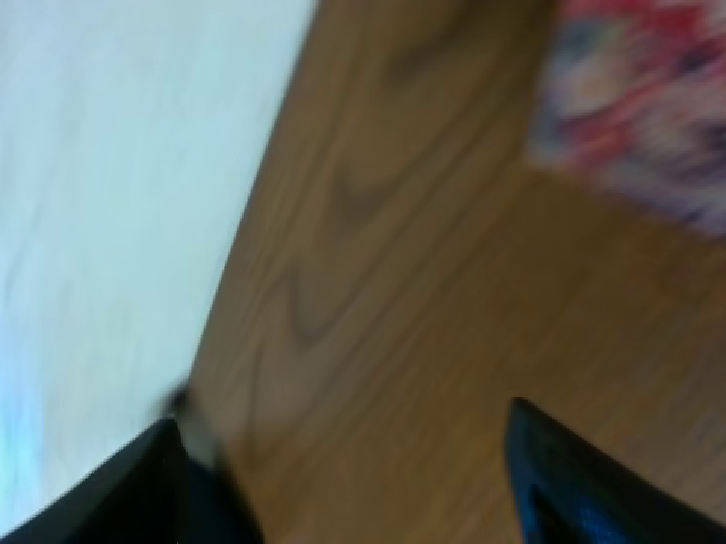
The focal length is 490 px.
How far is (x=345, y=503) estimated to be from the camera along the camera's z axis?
307mm

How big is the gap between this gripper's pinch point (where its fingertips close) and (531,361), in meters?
0.14

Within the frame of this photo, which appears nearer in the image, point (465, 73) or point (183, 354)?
point (465, 73)

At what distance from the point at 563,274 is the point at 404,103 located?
0.11 m

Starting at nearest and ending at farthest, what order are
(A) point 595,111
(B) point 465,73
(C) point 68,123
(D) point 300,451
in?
(A) point 595,111 < (B) point 465,73 < (C) point 68,123 < (D) point 300,451

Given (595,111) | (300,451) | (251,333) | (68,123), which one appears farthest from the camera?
(251,333)

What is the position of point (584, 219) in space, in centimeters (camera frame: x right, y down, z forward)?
(8.1, -1.9, 18.5)

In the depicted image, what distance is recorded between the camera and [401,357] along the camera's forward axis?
0.26 meters

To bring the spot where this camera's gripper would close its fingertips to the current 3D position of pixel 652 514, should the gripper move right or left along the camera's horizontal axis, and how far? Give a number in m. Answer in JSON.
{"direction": "right", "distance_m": 0.040}

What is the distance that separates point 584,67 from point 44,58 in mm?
223

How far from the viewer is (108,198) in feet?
0.90

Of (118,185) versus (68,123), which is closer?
(68,123)

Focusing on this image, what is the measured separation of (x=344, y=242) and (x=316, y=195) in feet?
0.11

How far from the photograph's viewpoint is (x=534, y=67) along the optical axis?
0.19 metres

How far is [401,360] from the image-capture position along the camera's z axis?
258 millimetres

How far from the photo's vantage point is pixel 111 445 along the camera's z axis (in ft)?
1.51

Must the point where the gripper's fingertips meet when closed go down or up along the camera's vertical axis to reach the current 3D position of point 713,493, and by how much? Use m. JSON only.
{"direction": "down", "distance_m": 0.039}

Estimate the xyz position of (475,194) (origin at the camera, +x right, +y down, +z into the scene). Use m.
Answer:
(0.048, -0.033, 0.214)

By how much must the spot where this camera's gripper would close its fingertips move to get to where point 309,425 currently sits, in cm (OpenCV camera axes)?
(-2.9, 6.7, 22.8)

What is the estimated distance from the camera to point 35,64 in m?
0.20

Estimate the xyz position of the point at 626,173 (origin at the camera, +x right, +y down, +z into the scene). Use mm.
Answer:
(90, -34, 173)

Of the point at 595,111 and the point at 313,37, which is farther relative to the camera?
the point at 313,37

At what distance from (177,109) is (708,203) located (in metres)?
0.24

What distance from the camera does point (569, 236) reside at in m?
0.19

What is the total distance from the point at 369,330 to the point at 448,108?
0.12 meters

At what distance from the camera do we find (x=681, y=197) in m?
0.16

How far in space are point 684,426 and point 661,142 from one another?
0.10 m
